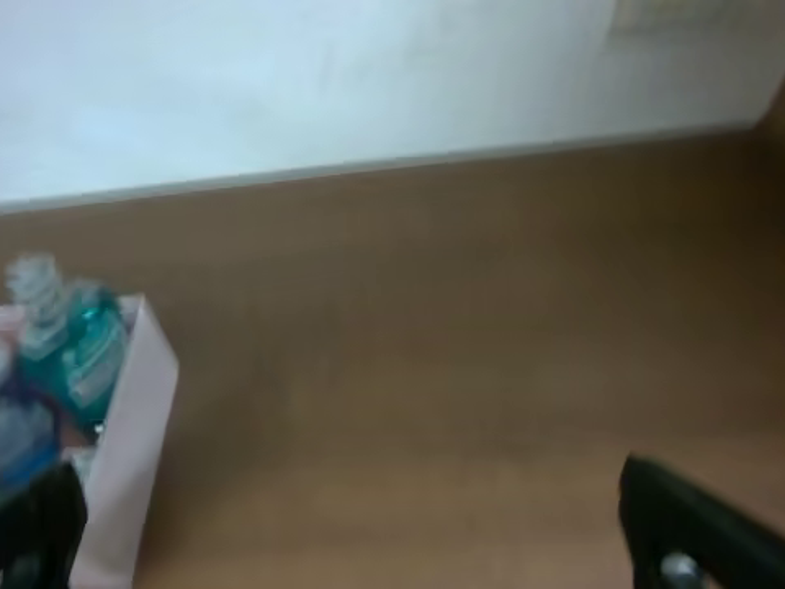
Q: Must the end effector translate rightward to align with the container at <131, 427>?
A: No.
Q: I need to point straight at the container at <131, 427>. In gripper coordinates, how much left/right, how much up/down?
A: Left 15.1 cm; down 17.6 cm.
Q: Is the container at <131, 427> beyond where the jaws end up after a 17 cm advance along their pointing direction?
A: Yes.
